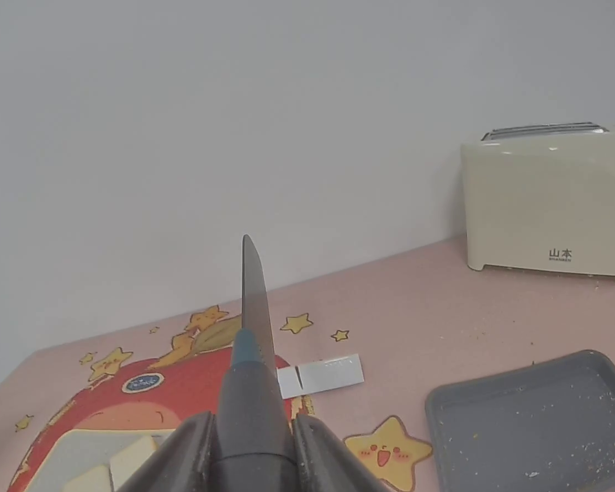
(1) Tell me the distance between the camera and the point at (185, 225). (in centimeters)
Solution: about 41.7 cm
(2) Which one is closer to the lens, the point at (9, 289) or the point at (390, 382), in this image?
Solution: the point at (390, 382)
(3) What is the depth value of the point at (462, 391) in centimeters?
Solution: about 19.4 cm
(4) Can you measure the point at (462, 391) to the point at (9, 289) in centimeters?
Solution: about 78.5 cm
